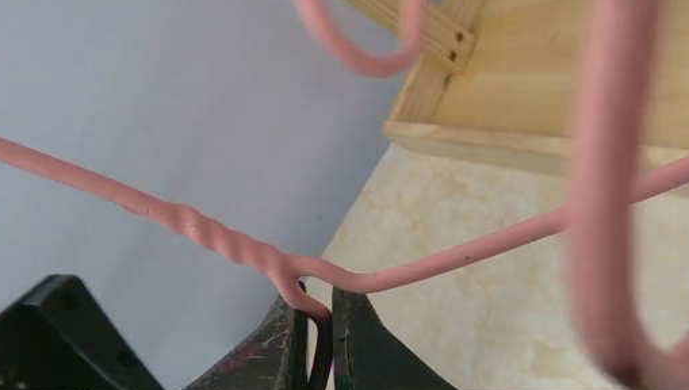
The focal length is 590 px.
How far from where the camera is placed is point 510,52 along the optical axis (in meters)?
0.607

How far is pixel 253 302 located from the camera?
0.762 meters

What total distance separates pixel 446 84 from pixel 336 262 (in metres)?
0.241

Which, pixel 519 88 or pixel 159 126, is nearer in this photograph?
pixel 519 88

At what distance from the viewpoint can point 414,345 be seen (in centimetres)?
55.5

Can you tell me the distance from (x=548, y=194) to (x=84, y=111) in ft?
1.495

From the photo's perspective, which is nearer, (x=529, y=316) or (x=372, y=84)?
(x=529, y=316)

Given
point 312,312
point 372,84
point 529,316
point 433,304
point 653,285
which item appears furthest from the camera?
point 372,84

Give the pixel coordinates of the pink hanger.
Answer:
(190, 222)

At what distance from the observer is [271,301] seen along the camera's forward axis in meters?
0.772

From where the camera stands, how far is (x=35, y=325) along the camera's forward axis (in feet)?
0.744

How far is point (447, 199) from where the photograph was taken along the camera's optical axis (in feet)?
1.968

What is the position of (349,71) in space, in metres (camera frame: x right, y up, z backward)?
(0.007, 0.148, -0.706)

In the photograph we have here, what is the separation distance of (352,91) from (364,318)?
625 millimetres

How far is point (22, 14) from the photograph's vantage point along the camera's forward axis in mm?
536

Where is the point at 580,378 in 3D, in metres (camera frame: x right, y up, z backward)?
(0.174, -0.135, -0.427)

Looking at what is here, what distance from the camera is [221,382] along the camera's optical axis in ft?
0.265

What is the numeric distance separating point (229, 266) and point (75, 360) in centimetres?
49.8
